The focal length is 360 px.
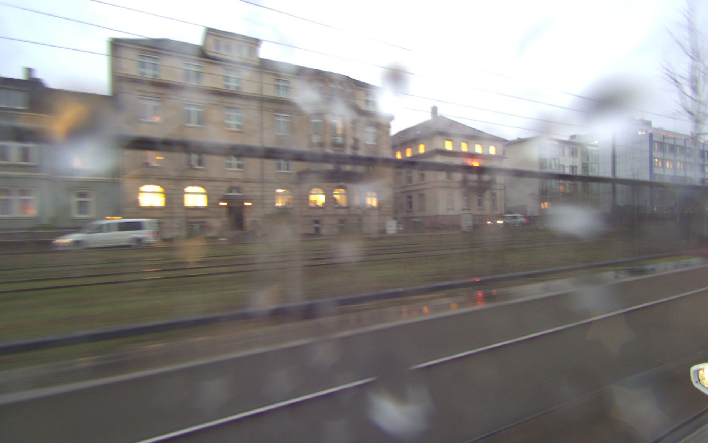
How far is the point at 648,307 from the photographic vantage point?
3.83 metres

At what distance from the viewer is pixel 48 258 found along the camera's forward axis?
34.5 feet

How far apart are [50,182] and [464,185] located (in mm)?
44093

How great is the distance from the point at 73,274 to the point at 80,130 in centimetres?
2919

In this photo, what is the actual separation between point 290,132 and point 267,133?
221 millimetres

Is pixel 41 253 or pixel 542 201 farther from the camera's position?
pixel 41 253

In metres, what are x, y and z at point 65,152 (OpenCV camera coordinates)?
(-23.39, -5.52, 29.19)

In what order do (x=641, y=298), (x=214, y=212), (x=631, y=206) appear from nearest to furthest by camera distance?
1. (x=214, y=212)
2. (x=641, y=298)
3. (x=631, y=206)

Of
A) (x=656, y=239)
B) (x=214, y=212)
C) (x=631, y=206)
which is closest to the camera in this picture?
(x=214, y=212)

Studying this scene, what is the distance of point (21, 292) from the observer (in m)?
5.45

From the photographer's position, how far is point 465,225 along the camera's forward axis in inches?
1325

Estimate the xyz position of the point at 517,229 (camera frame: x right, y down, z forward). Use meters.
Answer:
(1.40, 0.04, 3.17)

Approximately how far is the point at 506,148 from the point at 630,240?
64.1 metres

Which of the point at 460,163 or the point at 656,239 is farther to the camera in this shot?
the point at 460,163

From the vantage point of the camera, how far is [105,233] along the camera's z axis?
21028mm

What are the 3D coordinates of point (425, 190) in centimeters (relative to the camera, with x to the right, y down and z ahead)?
(952, -441, 4999)

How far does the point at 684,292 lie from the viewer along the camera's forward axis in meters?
4.35

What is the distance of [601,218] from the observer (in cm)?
381

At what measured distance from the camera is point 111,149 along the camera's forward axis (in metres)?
30.6

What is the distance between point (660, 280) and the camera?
3.99 m

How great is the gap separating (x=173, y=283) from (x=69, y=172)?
31.6 meters

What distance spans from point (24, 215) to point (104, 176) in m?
5.85

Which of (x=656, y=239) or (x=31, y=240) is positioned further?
(x=31, y=240)
